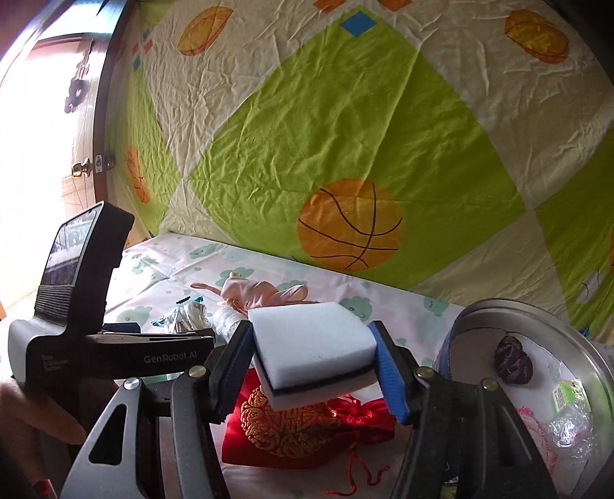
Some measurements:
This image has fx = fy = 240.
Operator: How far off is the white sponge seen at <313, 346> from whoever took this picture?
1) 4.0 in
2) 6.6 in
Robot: 1
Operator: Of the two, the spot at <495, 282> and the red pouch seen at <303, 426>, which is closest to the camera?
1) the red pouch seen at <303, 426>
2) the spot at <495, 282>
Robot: 1
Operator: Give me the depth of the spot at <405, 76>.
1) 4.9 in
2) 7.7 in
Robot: 2
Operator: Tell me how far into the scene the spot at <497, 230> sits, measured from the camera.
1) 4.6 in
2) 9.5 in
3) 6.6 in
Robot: 2
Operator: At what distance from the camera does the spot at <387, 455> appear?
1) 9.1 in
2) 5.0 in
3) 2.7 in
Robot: 2
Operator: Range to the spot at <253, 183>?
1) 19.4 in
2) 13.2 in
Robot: 2
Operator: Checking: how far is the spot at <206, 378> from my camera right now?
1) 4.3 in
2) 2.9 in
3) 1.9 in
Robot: 2
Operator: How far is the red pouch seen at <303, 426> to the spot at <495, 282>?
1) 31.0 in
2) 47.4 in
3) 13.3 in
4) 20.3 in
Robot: 3
